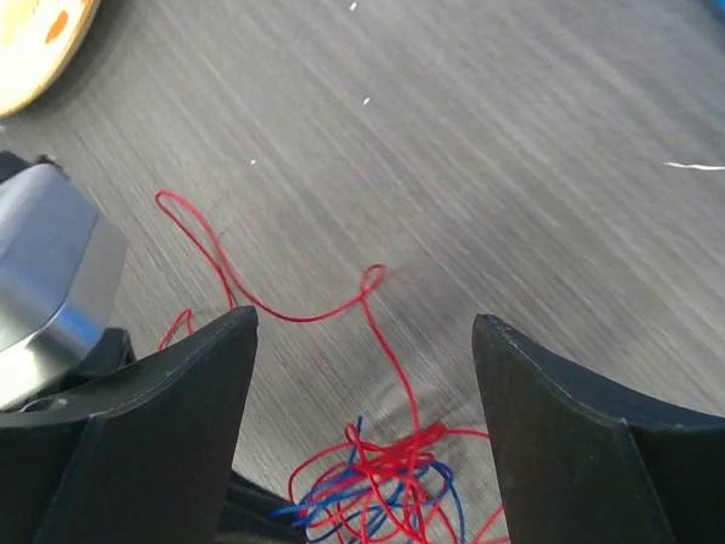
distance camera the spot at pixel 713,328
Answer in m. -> 0.197 metres.
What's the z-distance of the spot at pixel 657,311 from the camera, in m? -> 0.204 metres.
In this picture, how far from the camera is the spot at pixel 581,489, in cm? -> 7.3 centimetres.
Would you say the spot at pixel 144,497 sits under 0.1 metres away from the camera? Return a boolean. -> True
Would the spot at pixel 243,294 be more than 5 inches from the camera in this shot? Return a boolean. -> True
